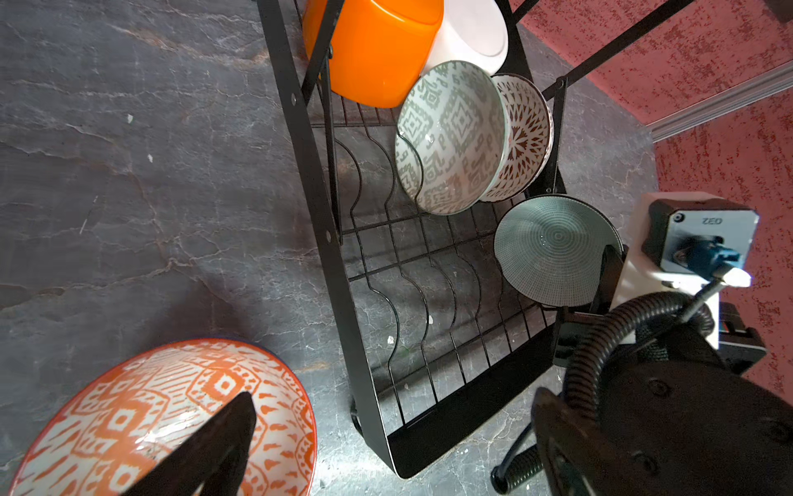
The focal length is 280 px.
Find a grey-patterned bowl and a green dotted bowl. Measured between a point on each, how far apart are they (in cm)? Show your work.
Grey-patterned bowl: at (450, 137), depth ≈ 28.7 cm
Green dotted bowl: at (554, 249), depth ≈ 28.6 cm
Gap across the image ≈ 15.1 cm
Depth gap = 28.7 - 28.6 = 0.1 cm
Distance = √(gap across the image² + depth gap²) = √(15.1² + 0.1²) = 15.1 cm
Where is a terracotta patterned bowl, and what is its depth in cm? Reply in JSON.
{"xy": [141, 420], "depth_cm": 15.4}
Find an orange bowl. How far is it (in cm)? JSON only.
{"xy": [377, 52], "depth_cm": 21.9}
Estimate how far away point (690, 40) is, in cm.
49.5
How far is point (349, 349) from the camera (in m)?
0.200
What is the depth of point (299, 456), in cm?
15.9
